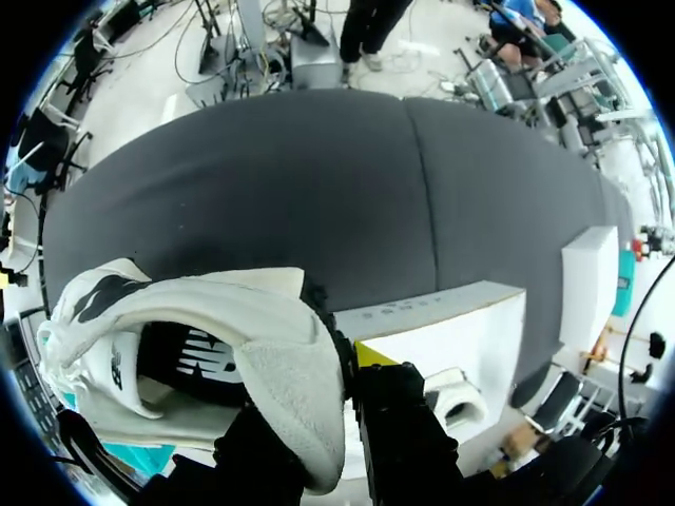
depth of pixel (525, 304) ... 37cm
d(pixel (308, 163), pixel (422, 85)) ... 144cm
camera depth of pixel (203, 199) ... 29cm
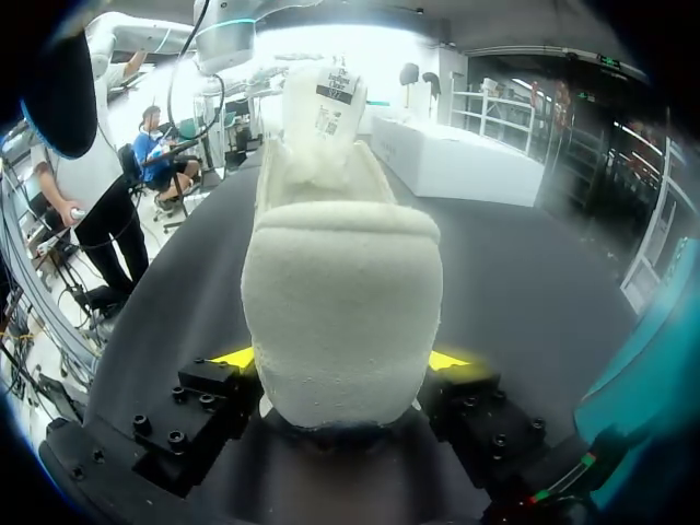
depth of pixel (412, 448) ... 10cm
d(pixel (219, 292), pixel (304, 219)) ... 16cm
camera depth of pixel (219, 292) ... 18cm
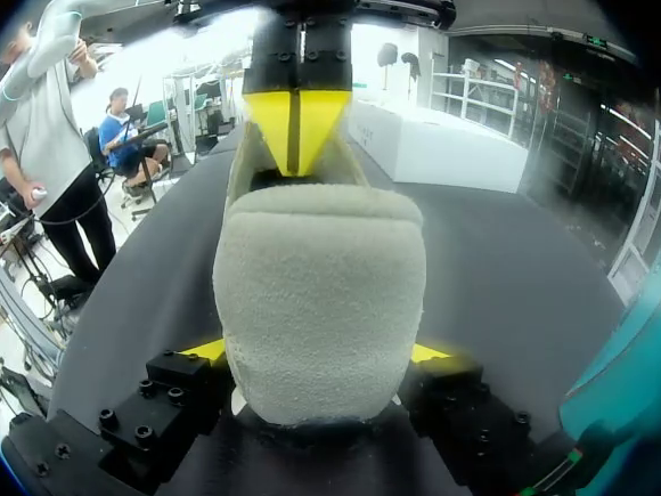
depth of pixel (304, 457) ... 8cm
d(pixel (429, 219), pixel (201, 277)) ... 25cm
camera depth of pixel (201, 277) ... 18cm
